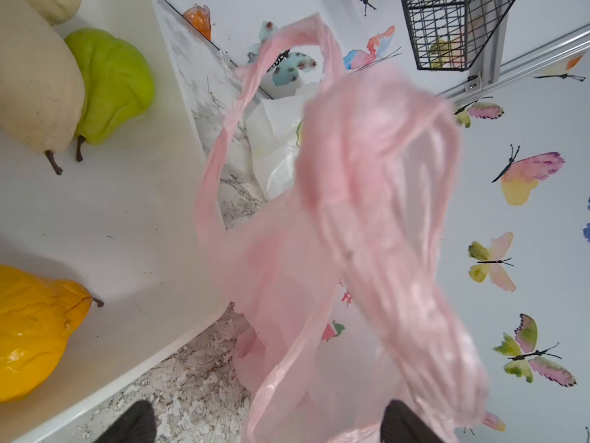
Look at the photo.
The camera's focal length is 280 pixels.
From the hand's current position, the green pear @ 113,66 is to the left.
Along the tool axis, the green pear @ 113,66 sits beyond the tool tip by 21 cm.
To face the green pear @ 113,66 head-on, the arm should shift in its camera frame up.
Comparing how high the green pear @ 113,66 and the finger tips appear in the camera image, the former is higher.
